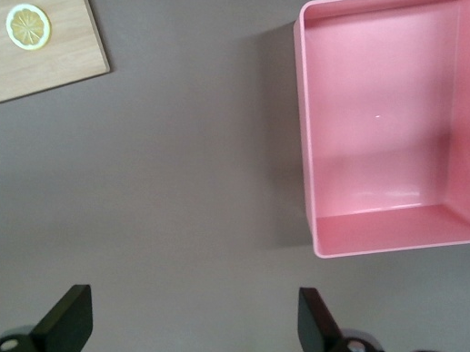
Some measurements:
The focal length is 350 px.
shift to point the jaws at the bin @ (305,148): Right 12.7 cm, then up 4.8 cm
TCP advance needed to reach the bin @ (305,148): 31.6 cm
